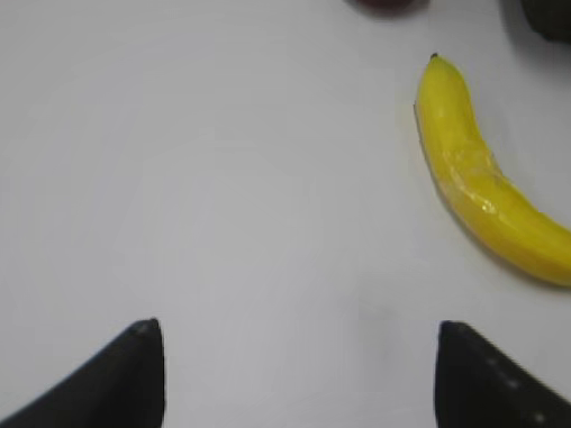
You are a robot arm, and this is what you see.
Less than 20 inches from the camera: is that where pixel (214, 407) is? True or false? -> True.
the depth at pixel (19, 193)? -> Approx. 359 millimetres.
